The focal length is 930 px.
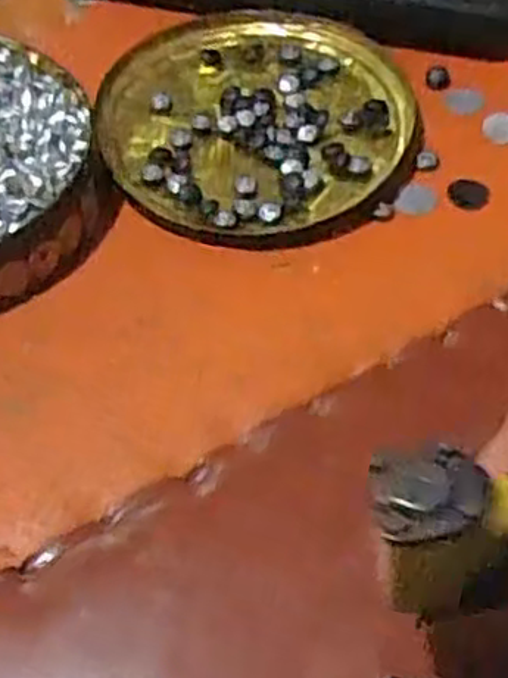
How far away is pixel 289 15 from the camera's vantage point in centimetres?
85.2

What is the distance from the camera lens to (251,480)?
2.003 feet

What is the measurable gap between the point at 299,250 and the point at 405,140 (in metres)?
0.138

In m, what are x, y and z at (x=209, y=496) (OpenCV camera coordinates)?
(-0.029, 0.103, 0.599)

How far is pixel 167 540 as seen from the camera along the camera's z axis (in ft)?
1.898

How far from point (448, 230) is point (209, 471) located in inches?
11.26

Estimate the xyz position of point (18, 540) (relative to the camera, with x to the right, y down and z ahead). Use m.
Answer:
(-0.151, 0.129, 0.580)

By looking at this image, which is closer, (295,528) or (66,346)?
(295,528)

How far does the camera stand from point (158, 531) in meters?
0.583

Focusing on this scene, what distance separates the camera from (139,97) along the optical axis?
0.806 meters

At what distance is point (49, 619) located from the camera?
1.786ft

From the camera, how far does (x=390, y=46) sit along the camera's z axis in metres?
0.848

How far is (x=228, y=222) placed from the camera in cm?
73.3

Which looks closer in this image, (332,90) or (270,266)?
(270,266)

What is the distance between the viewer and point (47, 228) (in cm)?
67.7

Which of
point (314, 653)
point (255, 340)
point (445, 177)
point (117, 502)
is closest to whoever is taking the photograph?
point (314, 653)

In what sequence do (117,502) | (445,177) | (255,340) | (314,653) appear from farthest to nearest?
1. (445,177)
2. (255,340)
3. (117,502)
4. (314,653)

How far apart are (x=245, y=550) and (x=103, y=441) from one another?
0.123 meters

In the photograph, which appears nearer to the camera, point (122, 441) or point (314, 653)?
point (314, 653)

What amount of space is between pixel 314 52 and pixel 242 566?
47.9 centimetres

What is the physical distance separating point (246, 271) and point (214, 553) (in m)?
0.230

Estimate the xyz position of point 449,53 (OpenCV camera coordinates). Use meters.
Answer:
(0.170, -0.247, 0.849)

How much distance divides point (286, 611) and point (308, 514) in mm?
68
